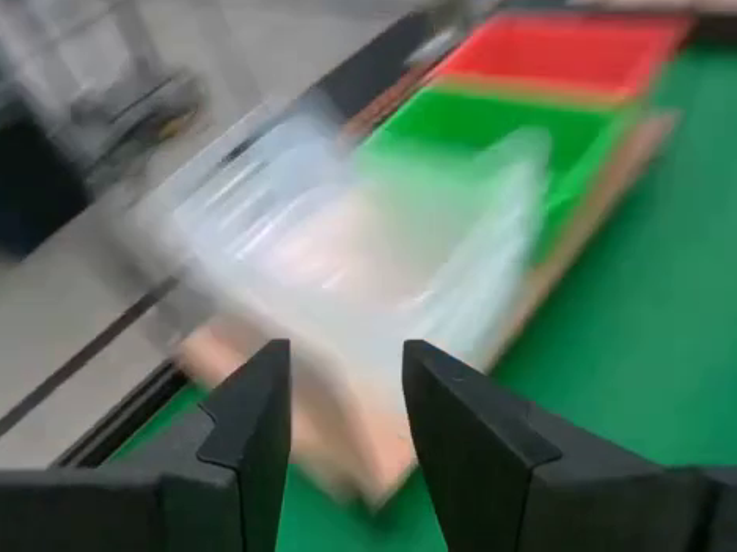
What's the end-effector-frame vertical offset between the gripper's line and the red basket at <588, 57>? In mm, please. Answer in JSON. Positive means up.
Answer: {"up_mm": 82}
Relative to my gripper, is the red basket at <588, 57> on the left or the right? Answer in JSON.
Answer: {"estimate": "right"}
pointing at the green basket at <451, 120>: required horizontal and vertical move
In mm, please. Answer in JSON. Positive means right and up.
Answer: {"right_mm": 111, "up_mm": 32}
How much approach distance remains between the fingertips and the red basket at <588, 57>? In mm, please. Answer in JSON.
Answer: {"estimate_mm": 359}
